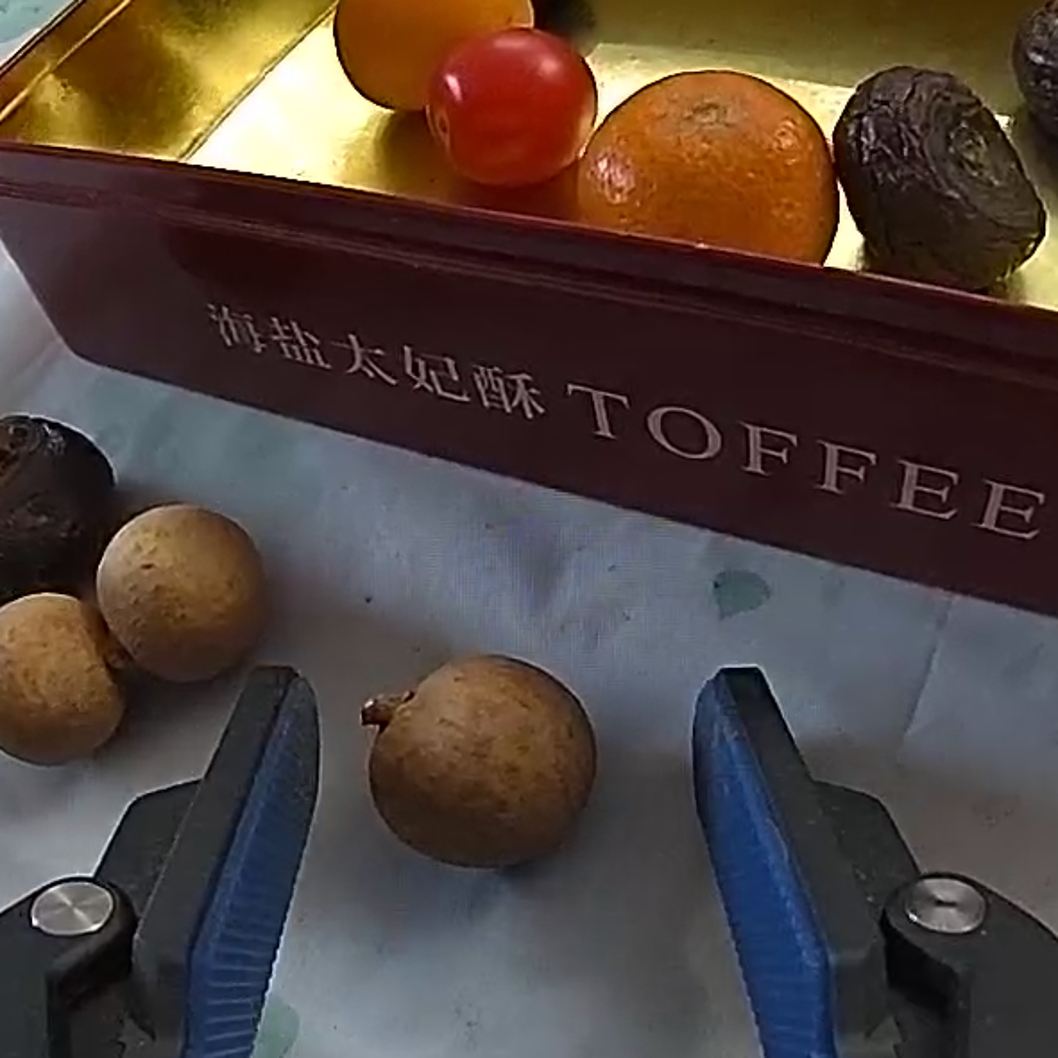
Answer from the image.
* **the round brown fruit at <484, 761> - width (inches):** 1
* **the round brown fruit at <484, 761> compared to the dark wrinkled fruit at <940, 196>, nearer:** round brown fruit
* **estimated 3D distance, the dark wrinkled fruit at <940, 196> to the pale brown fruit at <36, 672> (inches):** 6
